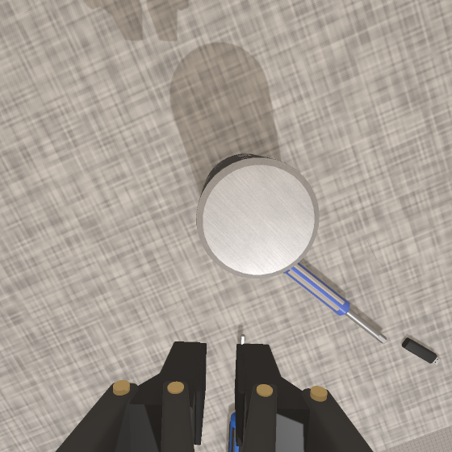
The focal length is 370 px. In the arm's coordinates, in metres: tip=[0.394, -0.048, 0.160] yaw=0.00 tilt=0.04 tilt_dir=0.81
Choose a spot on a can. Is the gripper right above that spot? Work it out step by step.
Can: at (257, 216)
Going straight down, the gripper lands at: (218, 234)
Offset right in the picture: about 0.022 m
Offset up in the picture: about 0.037 m
Picture right, in the arm's axes = (cos(yaw), sin(yaw)) = (cos(0.00), sin(0.00)) = (1.000, 0.000)
Picture up, in the arm's axes = (-sin(yaw), cos(yaw)) = (0.000, 1.000)
Move = offset right * picture right + offset up * picture up = 0.022 * (1.000, 0.000) + 0.037 * (0.000, 1.000) = (0.022, 0.037) m
Goal = tip + move = (0.394, -0.048) + (0.022, 0.037) = (0.416, -0.011) m
Length of the move = sqrt(0.022^2 + 0.037^2) = 0.043 m
Lined up (within 0.02 m)? 0.043 >= 0.02, so no
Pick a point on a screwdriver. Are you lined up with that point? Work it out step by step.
Screwdriver: at (329, 297)
Going straight down, the gripper lands at: (218, 234)
Offset right in the picture: about 0.101 m
Offset up in the picture: about -0.052 m
Picture right, in the arm's axes = (cos(yaw), sin(yaw)) = (cos(0.00), sin(0.00)) = (1.000, 0.000)
Picture up, in the arm's axes = (-sin(yaw), cos(yaw)) = (0.000, 1.000)
Move = offset right * picture right + offset up * picture up = 0.101 * (1.000, 0.000) + (-0.052) * (0.000, 1.000) = (0.101, -0.052) m
Goal = tip + move = (0.394, -0.048) + (0.101, -0.052) = (0.495, -0.100) m
Length of the move = sqrt(0.101^2 + (-0.052)^2) = 0.114 m
Lined up (within 0.02 m)? 0.114 >= 0.02, so no
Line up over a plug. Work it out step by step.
Plug: at (420, 351)
Going straight down, the gripper lands at: (218, 234)
Offset right in the picture: about 0.197 m
Offset up in the picture: about -0.109 m
Picture right, in the arm's axes = (cos(yaw), sin(yaw)) = (cos(0.00), sin(0.00)) = (1.000, 0.000)
Picture up, in the arm's axes = (-sin(yaw), cos(yaw)) = (0.000, 1.000)
Move = offset right * picture right + offset up * picture up = 0.197 * (1.000, 0.000) + (-0.109) * (0.000, 1.000) = (0.197, -0.109) m
Goal = tip + move = (0.394, -0.048) + (0.197, -0.109) = (0.591, -0.157) m
Length of the move = sqrt(0.197^2 + (-0.109)^2) = 0.225 m
Lined up to begin with (within 0.02 m)? 0.225 >= 0.02, so no
